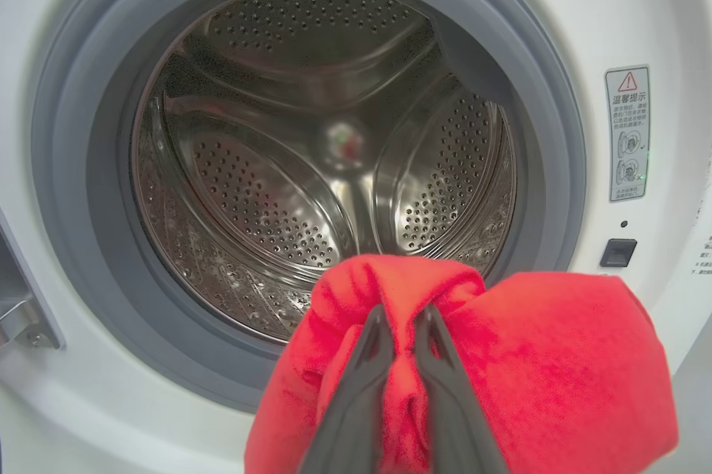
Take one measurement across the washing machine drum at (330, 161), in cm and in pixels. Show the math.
True size ≈ 31.9 cm
Opposite edges: (63, 262), (563, 74)
Apparent size = √((563 − 63)² + (262 − 74)²) = 534 px
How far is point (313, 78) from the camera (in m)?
0.479
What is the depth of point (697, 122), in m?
0.210
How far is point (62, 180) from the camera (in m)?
0.192
